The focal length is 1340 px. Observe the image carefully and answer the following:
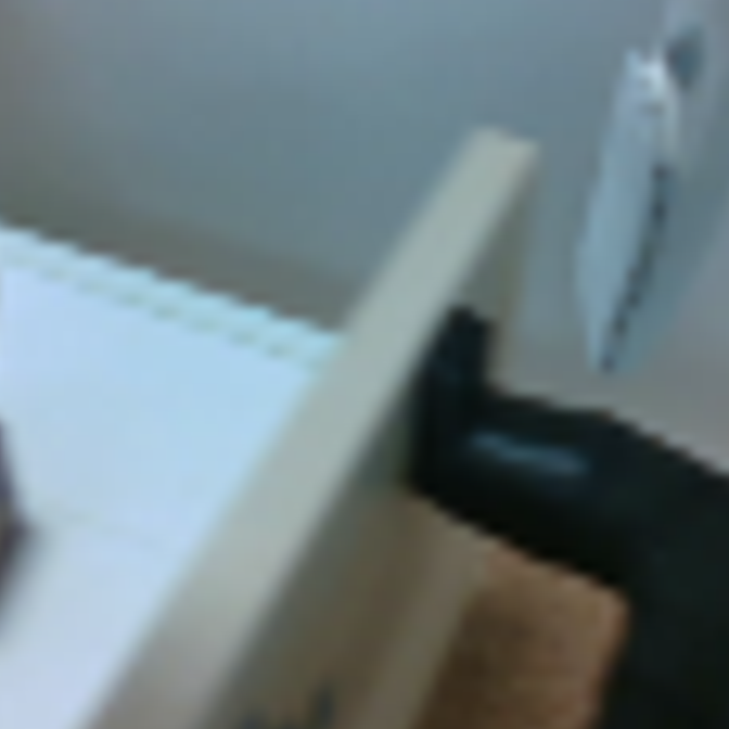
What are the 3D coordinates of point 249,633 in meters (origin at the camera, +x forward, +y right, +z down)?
(0.221, -0.019, 0.044)

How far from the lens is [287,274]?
19.55 inches

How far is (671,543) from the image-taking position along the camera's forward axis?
26.1 cm

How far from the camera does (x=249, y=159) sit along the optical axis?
1.532ft

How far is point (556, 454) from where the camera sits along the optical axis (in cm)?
27.0

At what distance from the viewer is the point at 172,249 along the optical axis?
1.660 feet

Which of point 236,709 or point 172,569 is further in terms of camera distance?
point 172,569

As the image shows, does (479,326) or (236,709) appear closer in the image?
(236,709)

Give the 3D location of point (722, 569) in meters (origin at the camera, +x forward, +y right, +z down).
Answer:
(0.259, 0.067, 0.038)

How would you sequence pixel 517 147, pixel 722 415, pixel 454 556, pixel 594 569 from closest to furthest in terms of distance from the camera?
1. pixel 594 569
2. pixel 517 147
3. pixel 454 556
4. pixel 722 415

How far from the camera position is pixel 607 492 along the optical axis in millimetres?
266

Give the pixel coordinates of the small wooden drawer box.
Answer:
[172, 594]

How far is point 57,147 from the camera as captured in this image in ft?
1.609

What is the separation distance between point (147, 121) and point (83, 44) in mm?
34

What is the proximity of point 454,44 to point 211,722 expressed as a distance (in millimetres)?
258

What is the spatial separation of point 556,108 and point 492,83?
0.021 meters

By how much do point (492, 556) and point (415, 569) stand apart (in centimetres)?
12.9

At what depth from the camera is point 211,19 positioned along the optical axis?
43.8cm
